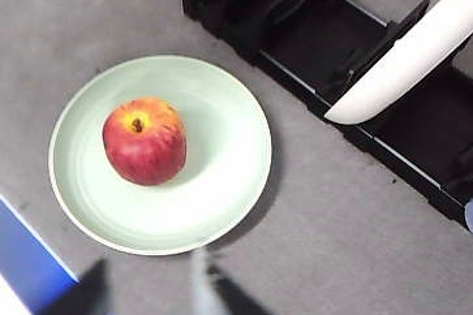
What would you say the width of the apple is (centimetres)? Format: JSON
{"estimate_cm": 6.9}
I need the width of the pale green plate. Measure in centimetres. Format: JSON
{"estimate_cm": 19.7}
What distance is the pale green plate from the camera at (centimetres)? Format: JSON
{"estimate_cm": 51.5}
